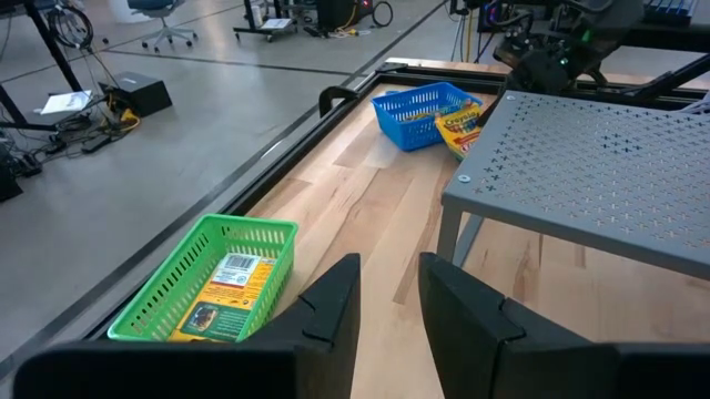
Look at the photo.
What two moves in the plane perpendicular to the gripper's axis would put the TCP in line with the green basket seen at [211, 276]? Aligning the claw with the green basket seen at [211, 276] in gripper coordinates takes 6.4 in left and 5.7 in down.
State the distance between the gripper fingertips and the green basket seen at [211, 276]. About 12.4 in from the green basket seen at [211, 276].
